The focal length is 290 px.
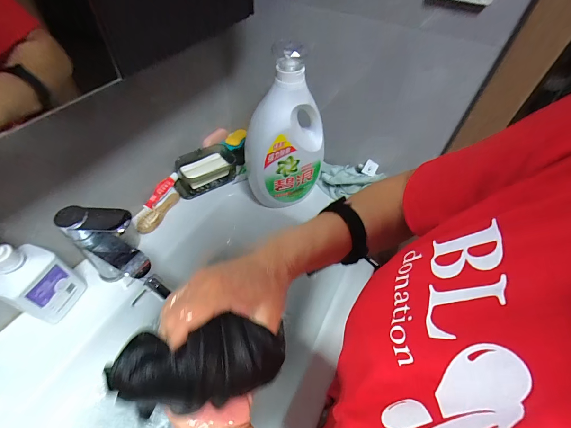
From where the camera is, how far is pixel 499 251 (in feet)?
0.60

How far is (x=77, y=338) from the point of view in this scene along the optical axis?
0.50 meters

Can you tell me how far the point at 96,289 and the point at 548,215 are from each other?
24.97 inches

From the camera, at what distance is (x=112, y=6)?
614 millimetres

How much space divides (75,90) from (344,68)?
0.56 metres

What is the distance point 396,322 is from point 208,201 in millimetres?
560

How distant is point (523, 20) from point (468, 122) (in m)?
0.16

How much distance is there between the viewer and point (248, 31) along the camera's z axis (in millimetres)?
695

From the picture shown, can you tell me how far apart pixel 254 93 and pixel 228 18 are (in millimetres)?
248

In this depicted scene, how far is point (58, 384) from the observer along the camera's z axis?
0.46 m

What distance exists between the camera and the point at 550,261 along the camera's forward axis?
0.16 meters

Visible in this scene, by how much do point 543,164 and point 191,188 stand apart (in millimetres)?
628

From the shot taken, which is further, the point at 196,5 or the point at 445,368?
the point at 196,5

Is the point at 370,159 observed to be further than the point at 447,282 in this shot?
Yes

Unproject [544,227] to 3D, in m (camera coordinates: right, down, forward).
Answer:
(0.152, 0.008, 0.169)

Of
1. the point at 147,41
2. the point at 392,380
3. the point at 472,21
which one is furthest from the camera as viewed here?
the point at 147,41

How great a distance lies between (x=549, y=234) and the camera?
0.17 metres

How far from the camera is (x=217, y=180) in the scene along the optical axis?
70.4cm

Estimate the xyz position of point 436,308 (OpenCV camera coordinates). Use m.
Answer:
(0.101, 0.063, 0.192)

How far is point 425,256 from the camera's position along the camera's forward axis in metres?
0.23

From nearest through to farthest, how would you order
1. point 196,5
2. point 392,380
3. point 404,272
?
point 392,380 → point 404,272 → point 196,5

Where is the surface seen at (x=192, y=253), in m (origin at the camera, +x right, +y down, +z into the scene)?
(-0.212, 0.090, 0.657)
